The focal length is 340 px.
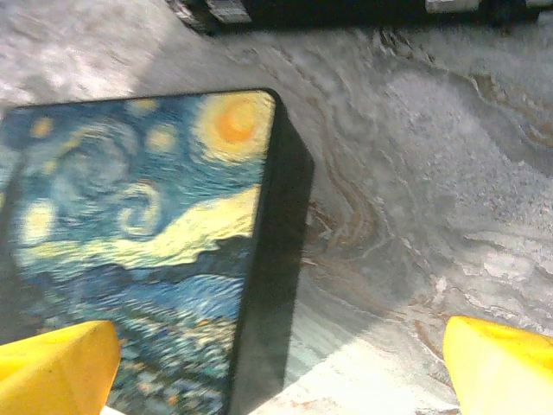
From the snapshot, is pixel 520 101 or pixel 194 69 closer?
pixel 520 101

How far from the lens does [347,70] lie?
0.27 m

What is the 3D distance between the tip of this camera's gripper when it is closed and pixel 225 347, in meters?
0.07

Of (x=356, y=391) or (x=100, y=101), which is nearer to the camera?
(x=356, y=391)

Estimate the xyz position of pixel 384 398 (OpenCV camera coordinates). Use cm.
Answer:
(6.3, 11.3, 19.8)

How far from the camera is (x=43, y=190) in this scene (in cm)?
22.3

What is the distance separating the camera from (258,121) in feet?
0.58

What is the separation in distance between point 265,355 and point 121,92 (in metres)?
0.31

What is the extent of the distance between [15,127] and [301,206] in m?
0.23

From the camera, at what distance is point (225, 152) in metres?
0.18

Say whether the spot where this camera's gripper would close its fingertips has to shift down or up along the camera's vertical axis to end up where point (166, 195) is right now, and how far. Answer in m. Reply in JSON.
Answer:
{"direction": "up", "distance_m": 0.042}

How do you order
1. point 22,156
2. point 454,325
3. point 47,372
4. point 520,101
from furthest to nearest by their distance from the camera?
point 22,156
point 520,101
point 454,325
point 47,372

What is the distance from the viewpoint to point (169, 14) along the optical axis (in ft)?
1.18

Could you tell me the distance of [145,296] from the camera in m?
0.17

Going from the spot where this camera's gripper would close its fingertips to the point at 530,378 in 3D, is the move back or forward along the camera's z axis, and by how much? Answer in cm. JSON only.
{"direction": "back", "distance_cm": 3.0}

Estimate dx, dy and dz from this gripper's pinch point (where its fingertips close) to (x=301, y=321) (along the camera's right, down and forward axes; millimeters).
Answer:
(15, 41, 134)

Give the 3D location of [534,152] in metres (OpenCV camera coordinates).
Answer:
(0.158, -0.034, 0.205)

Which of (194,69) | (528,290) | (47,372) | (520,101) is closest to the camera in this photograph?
(47,372)

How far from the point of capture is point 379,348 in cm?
20.6

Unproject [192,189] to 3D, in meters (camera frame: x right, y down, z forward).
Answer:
(-0.046, -0.010, 0.181)

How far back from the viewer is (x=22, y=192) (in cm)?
23.1

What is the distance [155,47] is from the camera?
0.35 meters

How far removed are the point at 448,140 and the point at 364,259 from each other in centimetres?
9.8

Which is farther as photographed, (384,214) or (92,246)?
(384,214)

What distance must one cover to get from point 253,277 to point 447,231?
130 mm

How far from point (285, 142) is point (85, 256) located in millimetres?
133

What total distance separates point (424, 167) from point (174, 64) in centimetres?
25.9
